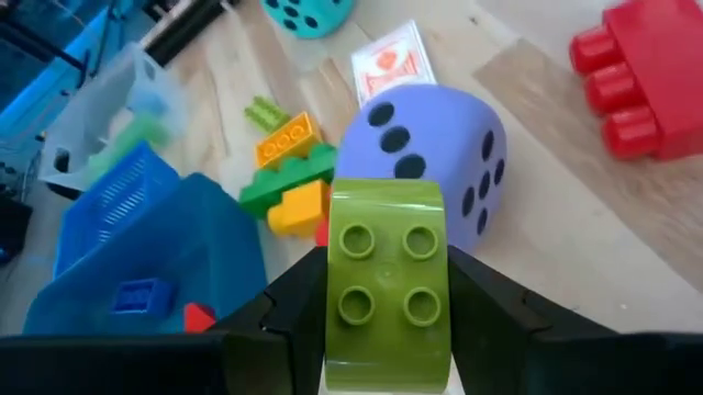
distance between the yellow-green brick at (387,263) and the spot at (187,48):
64.6 centimeters
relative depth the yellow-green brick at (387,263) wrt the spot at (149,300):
-24.4 centimeters
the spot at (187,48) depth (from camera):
59.8 centimeters
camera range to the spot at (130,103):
43.7 centimeters
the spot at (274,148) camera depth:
33.4 centimeters
